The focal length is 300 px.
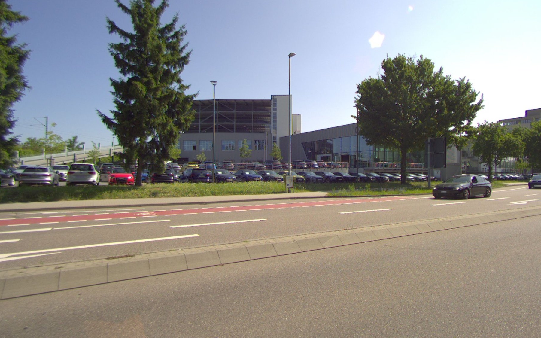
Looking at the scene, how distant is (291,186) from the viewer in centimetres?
2387

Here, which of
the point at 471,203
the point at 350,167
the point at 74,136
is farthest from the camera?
the point at 74,136

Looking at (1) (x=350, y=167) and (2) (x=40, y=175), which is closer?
(2) (x=40, y=175)

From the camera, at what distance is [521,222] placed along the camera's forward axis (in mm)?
8225

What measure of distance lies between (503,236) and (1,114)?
20.7 m

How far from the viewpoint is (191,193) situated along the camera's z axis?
18.6 meters

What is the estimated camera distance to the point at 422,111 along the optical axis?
2792 cm

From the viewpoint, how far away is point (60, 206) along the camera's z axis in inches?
528

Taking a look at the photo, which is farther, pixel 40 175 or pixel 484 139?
pixel 484 139

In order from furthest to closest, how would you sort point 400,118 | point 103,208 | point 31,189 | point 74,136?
point 74,136 > point 400,118 > point 31,189 > point 103,208

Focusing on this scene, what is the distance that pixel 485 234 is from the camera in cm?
679

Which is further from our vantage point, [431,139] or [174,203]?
[431,139]

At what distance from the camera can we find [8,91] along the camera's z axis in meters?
14.8

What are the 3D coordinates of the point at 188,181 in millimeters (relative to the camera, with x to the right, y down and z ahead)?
(-6192, 915, 22416)

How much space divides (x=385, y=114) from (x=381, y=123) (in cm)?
96

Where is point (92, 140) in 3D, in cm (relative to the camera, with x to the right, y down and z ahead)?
(-3377, -516, 5653)

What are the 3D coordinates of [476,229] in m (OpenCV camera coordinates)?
(5.09, 1.43, 7.22)

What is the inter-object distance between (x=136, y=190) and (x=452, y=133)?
1316 inches

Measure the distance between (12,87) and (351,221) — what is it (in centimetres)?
1756

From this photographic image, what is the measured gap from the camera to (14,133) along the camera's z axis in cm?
1528

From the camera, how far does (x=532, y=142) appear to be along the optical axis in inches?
2061

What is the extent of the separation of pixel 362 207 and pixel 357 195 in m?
8.31

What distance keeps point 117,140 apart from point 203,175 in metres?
7.91
